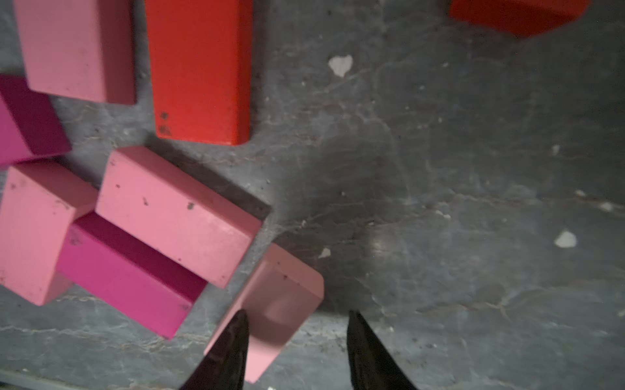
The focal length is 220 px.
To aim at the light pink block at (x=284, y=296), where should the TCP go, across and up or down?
left 0.008 metres and up 0.008 metres
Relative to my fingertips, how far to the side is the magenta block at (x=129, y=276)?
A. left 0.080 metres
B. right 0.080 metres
A. left 0.080 metres
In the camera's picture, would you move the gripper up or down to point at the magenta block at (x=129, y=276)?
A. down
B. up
B. up
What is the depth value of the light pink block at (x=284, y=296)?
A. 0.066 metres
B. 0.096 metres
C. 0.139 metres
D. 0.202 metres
B. 0.096 metres
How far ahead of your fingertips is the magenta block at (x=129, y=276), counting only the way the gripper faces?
0.011 metres
